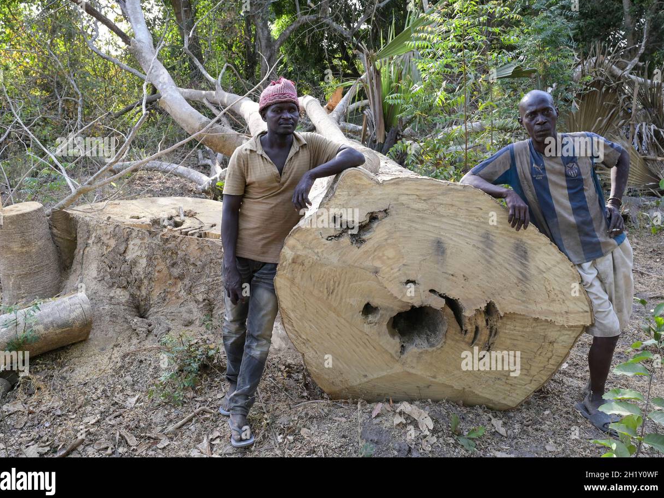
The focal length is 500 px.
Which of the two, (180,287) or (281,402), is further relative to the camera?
(180,287)

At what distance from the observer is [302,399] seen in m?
2.84

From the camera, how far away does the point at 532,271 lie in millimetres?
2355

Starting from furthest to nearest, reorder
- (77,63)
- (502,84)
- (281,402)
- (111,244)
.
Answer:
(77,63), (502,84), (111,244), (281,402)

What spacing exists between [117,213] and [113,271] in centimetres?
50

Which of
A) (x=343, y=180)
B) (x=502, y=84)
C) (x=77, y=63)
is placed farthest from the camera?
(x=77, y=63)

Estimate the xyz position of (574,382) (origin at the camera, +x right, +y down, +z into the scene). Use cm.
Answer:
(149, 82, 310)

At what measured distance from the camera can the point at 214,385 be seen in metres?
3.04

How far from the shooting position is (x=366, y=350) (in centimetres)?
257

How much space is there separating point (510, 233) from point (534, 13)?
611cm

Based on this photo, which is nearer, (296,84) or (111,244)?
(111,244)

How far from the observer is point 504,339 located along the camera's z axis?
2511 mm

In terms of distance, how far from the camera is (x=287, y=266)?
7.82ft

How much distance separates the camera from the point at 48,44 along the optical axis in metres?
6.52

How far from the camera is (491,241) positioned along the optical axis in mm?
2332

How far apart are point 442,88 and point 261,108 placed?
2310 mm

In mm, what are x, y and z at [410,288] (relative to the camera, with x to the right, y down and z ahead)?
(369, 187, 2360)

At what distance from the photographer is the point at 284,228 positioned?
2.52m

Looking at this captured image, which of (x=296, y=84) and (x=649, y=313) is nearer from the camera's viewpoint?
(x=649, y=313)

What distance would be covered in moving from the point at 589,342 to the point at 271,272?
2561 mm

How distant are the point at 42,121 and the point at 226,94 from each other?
3025mm

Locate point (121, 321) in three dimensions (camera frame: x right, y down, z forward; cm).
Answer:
(-151, 52, 359)

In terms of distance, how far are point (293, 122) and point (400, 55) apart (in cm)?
353
